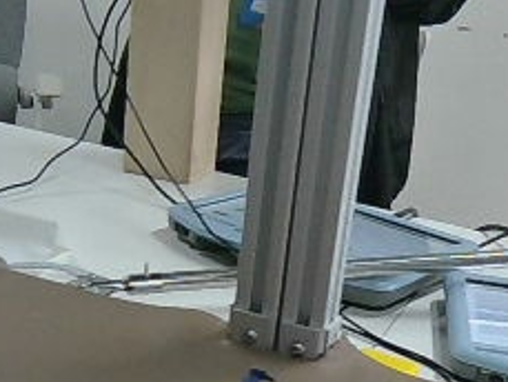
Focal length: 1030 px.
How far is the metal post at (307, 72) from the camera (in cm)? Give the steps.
Real size ≈ 6.5 cm
Endpoints: (261, 66), (372, 82)
Apparent size = √((372 − 261)² + (82 − 66)²) = 112 px
Depth = focal length × real size / apparent size = 1030 × 6.5 / 112 = 59.8 cm
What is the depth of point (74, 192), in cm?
122.1
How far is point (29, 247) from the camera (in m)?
1.007
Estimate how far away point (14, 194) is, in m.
1.186
